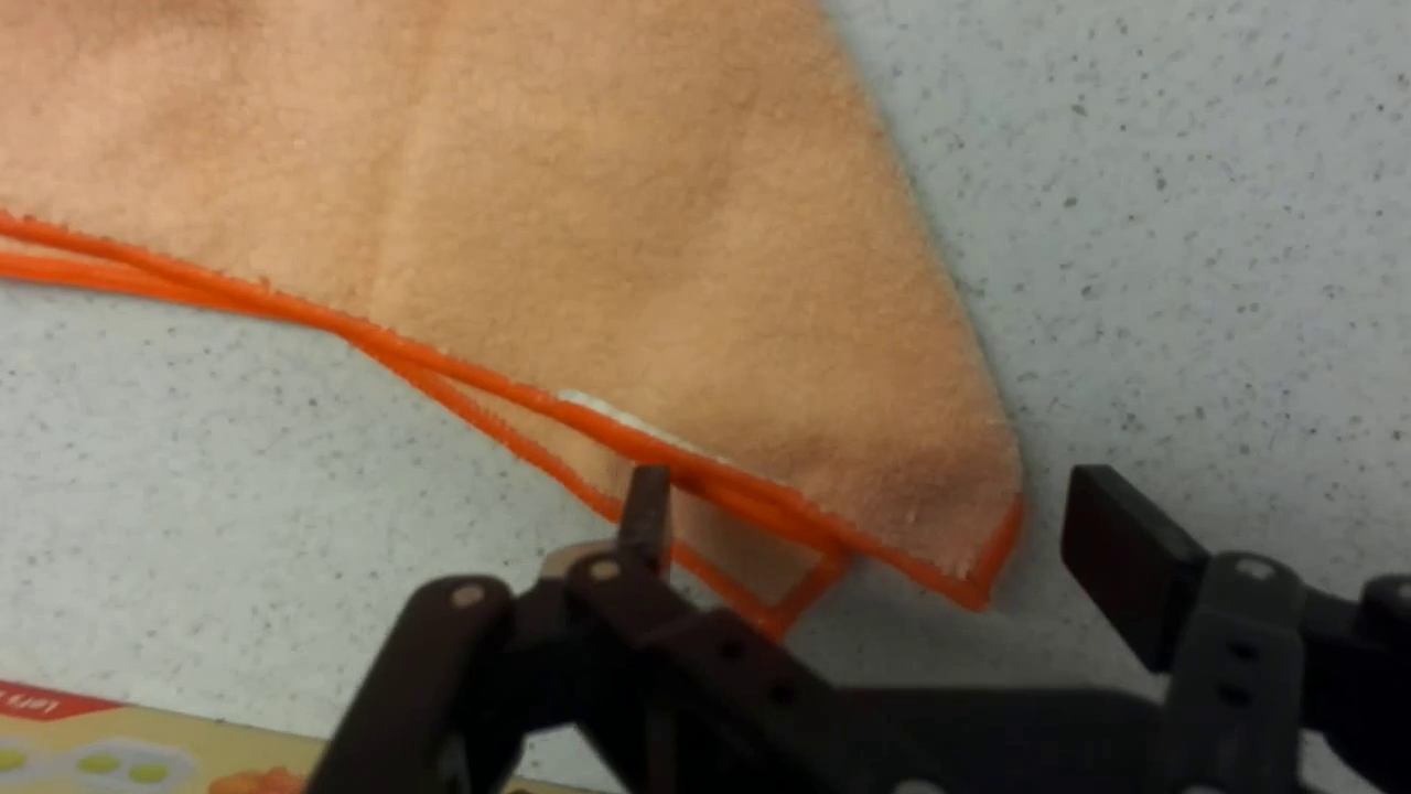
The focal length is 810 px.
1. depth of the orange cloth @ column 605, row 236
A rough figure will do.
around 0.17 meters
